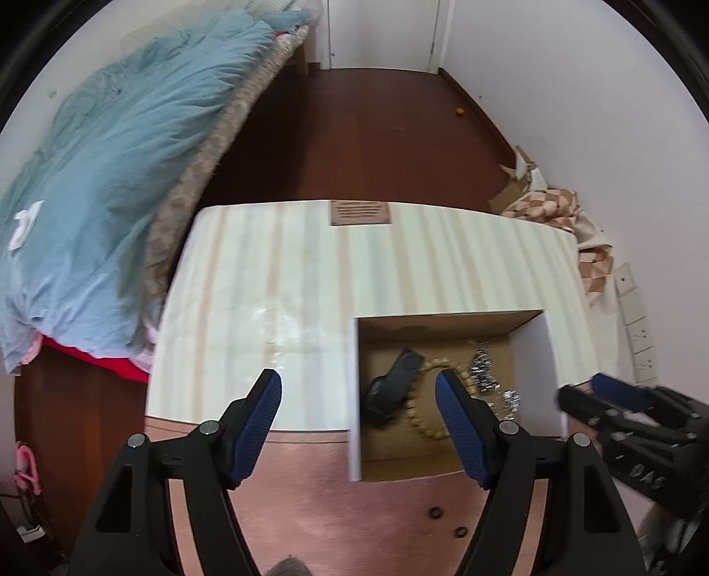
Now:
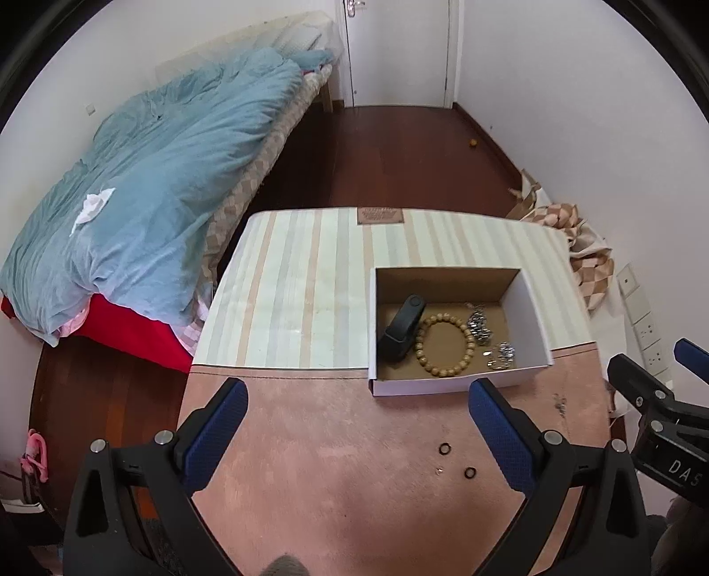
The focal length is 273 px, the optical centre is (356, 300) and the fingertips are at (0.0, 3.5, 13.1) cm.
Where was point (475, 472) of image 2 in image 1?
[466, 530]
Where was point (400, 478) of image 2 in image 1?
[388, 542]
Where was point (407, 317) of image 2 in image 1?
[399, 383]
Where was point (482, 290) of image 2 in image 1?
[490, 328]
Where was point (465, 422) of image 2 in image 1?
[458, 485]
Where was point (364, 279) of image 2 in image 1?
[340, 307]
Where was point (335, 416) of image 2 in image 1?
[311, 485]
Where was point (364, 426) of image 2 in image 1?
[345, 494]
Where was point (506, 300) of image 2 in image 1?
[517, 337]
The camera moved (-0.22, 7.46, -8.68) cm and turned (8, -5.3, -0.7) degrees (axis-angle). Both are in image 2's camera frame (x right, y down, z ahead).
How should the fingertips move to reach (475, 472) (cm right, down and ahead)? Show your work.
In image 1: (466, 530)
Lens distortion: too large to triangulate
Depth: about 22.4 cm
Right of the camera: about 12.5 cm
Down from the camera: about 18.0 cm
From the fingertips = (right, down, depth) - fingertips = (12.5, 18.0, 22.4) - (0.0, 3.5, 13.1) = (12.5, 14.5, 9.3) cm
Between the fingers? no
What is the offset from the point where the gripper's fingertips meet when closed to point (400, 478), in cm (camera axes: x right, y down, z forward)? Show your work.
In image 1: (388, 542)
Lens distortion: too large to triangulate
Depth: about 23.1 cm
Right of the camera: about 4.5 cm
Down from the camera: about 18.0 cm
From the fingertips = (right, down, depth) - fingertips = (4.5, 18.0, 23.1) - (0.0, 3.5, 13.1) = (4.5, 14.5, 10.0) cm
Between the fingers? no
